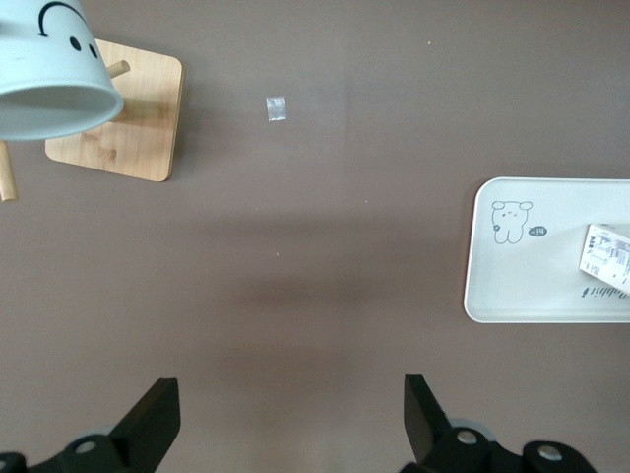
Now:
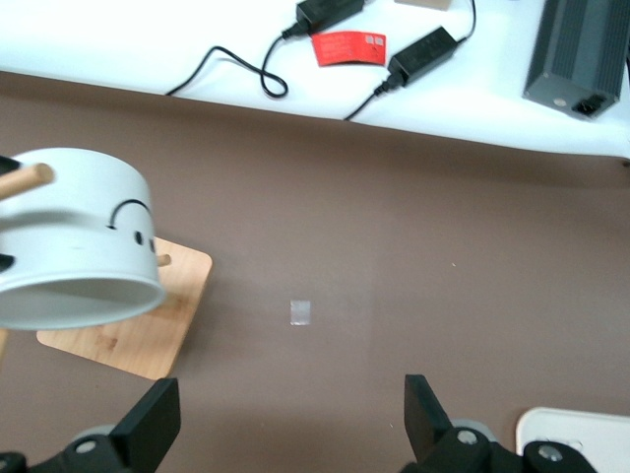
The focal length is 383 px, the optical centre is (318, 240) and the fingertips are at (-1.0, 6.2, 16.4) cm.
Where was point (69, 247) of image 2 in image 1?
[11, 58]
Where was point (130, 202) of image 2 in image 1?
[53, 5]
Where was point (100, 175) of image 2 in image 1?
out of view
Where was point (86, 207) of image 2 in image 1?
[10, 14]
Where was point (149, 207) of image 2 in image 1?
[78, 9]
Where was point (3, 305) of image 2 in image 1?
out of view
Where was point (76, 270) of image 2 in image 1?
[26, 80]
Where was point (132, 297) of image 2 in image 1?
[95, 104]
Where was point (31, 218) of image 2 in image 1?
out of view
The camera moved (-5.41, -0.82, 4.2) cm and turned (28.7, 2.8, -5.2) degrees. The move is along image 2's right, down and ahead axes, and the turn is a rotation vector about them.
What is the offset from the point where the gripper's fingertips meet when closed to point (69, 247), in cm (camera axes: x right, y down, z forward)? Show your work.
Match in image 1: (11, 58)
Lens distortion: small
With the camera's turn undone = (11, 58) rotated by (-28.7, -2.8, 5.2) degrees = (25, 234)
Disparity in x = 25 − 69 = -44 px
Pixels from centre = 25 − 318 = -293 px
Depth = (focal length × move right − pixels from centre × move ahead) / disparity = (383 × (-5.41) − (-293) × 4.2) / (-44) = (-2072.03 − (-1230.6)) / (-44) = -841.43 / (-44) = 19.1 cm
Right of the camera ≈ -12.6 cm
Down from the camera ≈ 0.4 cm
Offset = (right, down, depth) − fingertips = (-12.6, 0.4, 19.1) − (-1.0, 6.2, 16.4) = (-11.6, -5.8, 2.7) cm
Would the fingertips close on that exact spot? no
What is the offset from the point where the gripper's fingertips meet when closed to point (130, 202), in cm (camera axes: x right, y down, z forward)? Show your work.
Match in image 1: (53, 5)
Lens distortion: small
With the camera's turn undone = (53, 5) rotated by (-28.7, -2.8, 5.2) degrees = (82, 198)
Disparity in x = 82 − 130 = -48 px
Pixels from centre = 82 − 318 = -236 px
Depth = (focal length × move right − pixels from centre × move ahead) / disparity = (383 × (-5.41) − (-236) × 4.2) / (-48) = (-2072.03 − (-991.2)) / (-48) = -1080.83 / (-48) = 22.5 cm
Right of the camera = (x − centre x) × depth / focal length = (130 − 318) × 22.5 / 383 = -11.0 cm
Down from the camera = (y − centre y) × depth / focal length = (202 − 240) × 22.5 / 383 = -2.2 cm
Offset = (right, down, depth) − fingertips = (-11.0, -2.2, 22.5) − (-1.0, 6.2, 16.4) = (-10.0, -8.4, 6.1) cm
Would the fingertips close on that exact spot? no
